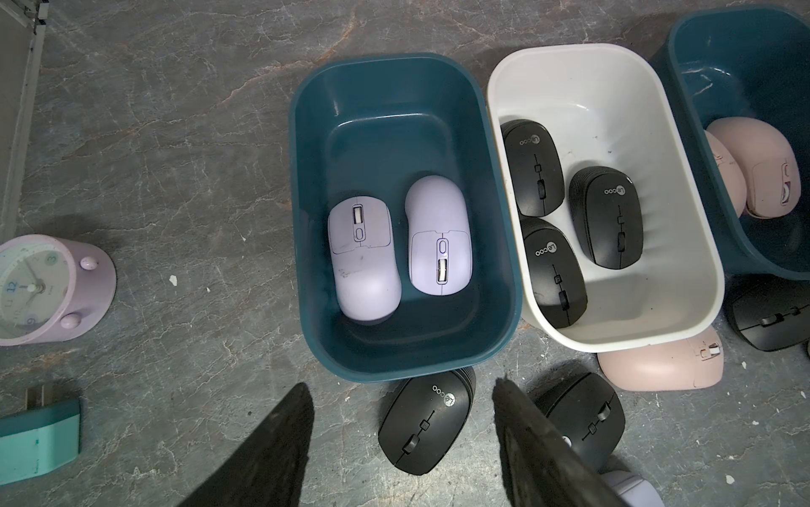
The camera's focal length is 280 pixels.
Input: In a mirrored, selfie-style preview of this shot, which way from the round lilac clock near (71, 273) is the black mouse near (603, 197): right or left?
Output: left
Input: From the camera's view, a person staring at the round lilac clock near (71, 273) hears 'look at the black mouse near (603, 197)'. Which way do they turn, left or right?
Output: right
